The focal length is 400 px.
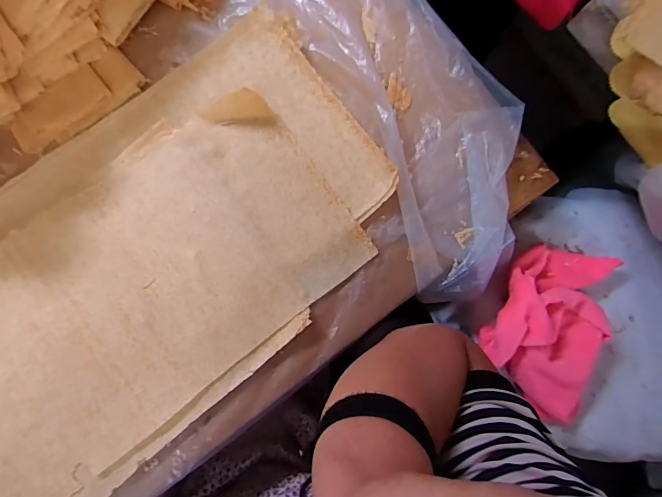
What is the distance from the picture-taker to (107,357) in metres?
0.411

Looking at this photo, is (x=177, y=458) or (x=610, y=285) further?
(x=610, y=285)

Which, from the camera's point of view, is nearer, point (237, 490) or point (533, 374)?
point (533, 374)

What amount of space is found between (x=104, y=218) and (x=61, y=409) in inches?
7.76

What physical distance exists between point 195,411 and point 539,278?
1.360 feet

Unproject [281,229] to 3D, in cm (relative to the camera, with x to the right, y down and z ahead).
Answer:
(-5.4, -2.0, 43.8)

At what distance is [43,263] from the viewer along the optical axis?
0.426m

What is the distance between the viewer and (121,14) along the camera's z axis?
1.463ft

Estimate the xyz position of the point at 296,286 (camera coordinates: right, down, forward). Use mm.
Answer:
(-37, 40, 429)

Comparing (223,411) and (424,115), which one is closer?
(223,411)

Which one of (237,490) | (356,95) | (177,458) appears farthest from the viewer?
(237,490)

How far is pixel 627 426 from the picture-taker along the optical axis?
48.1cm

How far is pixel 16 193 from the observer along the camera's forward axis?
43.5 centimetres

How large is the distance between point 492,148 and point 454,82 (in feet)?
0.282

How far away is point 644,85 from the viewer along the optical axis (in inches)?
13.67

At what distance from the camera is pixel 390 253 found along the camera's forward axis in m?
0.437

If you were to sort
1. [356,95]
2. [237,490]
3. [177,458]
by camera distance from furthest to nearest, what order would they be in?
1. [237,490]
2. [356,95]
3. [177,458]

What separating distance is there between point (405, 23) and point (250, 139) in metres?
0.227

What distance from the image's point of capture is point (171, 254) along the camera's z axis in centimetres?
42.8

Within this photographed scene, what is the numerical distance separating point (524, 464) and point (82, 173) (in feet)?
1.609

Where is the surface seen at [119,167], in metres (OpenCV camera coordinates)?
(-0.232, -0.089, 0.439)

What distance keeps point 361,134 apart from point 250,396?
0.997 ft

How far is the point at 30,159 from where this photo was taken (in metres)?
0.446
